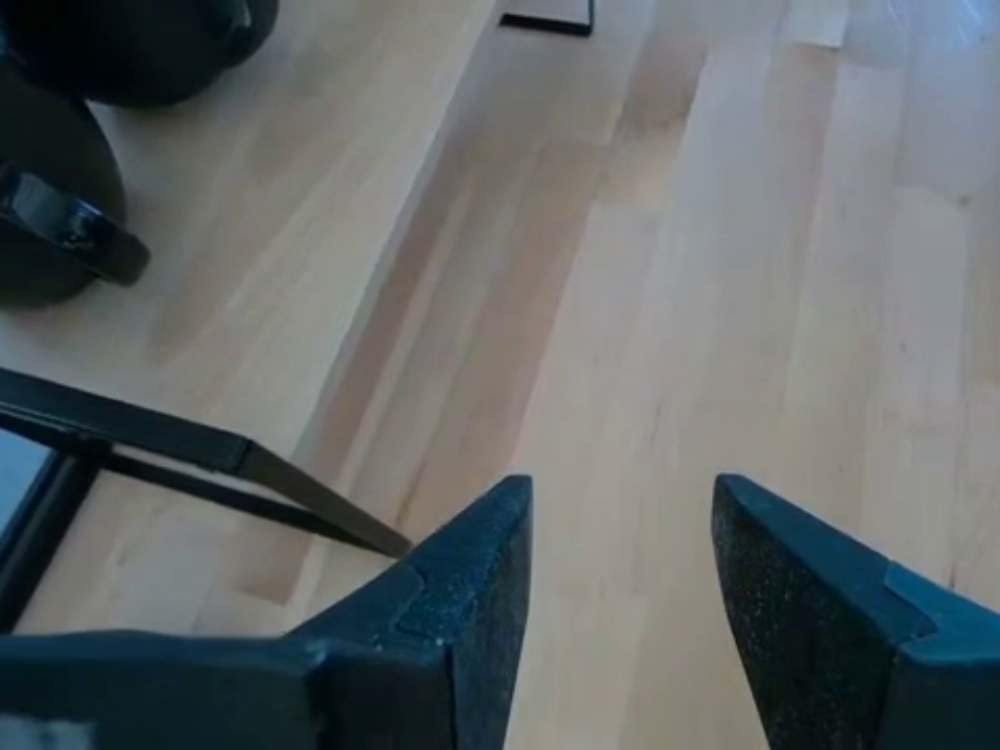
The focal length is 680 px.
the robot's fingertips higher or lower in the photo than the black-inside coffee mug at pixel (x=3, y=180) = lower
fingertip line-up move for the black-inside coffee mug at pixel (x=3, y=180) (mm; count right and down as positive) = (-185, -43)
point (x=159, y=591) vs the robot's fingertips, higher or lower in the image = lower
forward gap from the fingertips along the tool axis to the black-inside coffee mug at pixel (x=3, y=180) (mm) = 122
